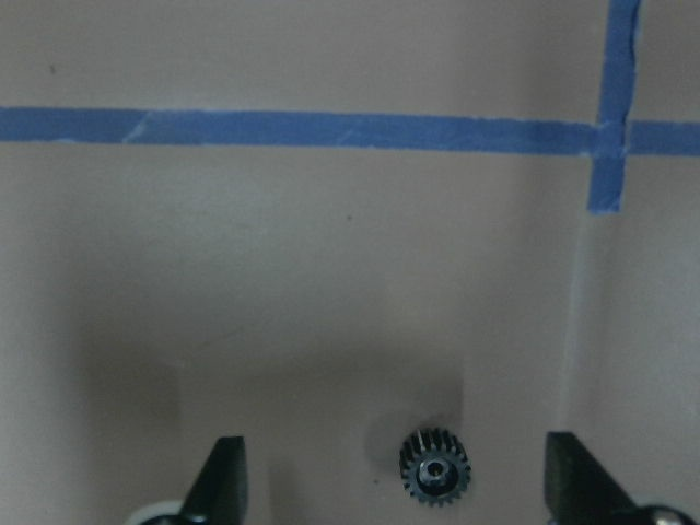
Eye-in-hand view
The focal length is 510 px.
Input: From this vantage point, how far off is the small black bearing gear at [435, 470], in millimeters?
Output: Approx. 165 mm.
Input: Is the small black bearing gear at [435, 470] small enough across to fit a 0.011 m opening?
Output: No.
